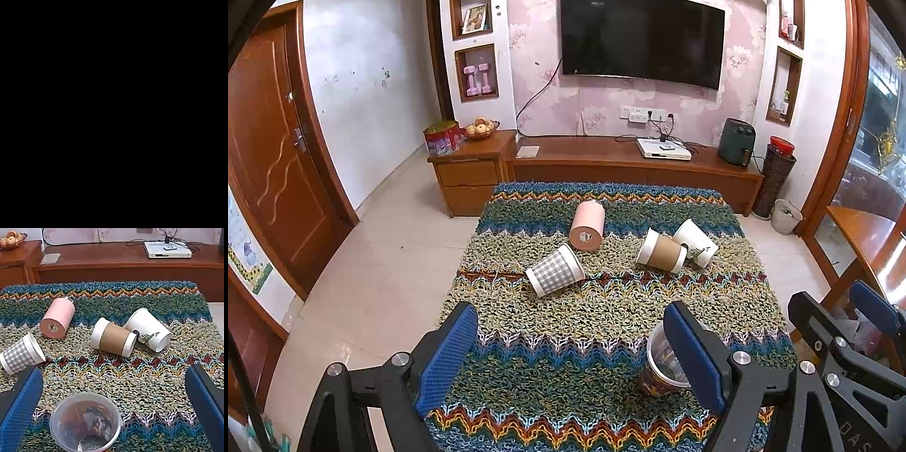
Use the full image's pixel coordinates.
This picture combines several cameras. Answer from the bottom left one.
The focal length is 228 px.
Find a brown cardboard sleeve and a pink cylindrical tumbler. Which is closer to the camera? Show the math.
Brown cardboard sleeve: at (113, 336), depth ≈ 45.7 cm
Pink cylindrical tumbler: at (57, 322), depth ≈ 50.3 cm
Comparison: 45.7 < 50.3
Closer: brown cardboard sleeve
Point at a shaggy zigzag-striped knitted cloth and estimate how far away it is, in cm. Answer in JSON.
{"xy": [148, 390], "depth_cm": 41.2}
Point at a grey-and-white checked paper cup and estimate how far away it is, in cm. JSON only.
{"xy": [21, 353], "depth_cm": 42.3}
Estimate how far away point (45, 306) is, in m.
0.644
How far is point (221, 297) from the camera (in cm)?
166.7
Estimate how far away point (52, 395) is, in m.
0.407
